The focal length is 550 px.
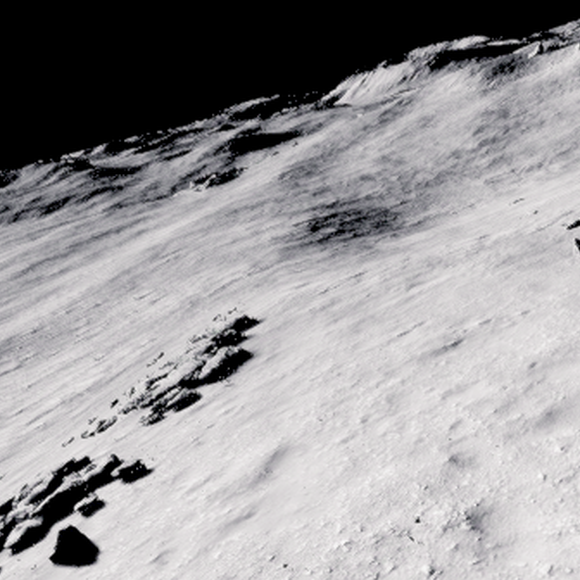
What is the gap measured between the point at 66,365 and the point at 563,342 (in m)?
29.0

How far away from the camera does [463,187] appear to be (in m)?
58.6

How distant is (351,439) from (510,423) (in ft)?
7.50

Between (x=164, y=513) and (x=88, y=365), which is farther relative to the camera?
(x=88, y=365)

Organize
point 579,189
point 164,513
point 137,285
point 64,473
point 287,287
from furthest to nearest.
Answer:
1. point 137,285
2. point 579,189
3. point 287,287
4. point 64,473
5. point 164,513

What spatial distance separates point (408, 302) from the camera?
1659cm

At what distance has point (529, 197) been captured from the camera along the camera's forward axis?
39.4 m

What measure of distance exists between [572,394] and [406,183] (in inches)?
2482

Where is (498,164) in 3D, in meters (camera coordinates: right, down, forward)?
(21.79, -12.89, 66.66)

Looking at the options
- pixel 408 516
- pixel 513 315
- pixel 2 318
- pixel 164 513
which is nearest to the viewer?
pixel 408 516

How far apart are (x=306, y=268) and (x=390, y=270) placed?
30.6 feet

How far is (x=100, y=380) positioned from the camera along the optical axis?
26.8m

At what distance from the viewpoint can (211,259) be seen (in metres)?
45.3

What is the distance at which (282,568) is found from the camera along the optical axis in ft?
19.3

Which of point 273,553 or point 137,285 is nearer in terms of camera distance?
point 273,553

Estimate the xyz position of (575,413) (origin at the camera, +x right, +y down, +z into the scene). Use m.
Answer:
(3.44, 1.57, 7.25)

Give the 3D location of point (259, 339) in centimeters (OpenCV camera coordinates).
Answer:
(-112, 176, 1902)

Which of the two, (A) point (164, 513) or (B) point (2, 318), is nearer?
(A) point (164, 513)

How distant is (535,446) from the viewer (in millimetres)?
6766

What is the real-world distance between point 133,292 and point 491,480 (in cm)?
4018

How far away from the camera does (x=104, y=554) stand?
8022 mm

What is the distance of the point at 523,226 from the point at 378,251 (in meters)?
8.75

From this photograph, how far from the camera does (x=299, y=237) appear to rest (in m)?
45.3
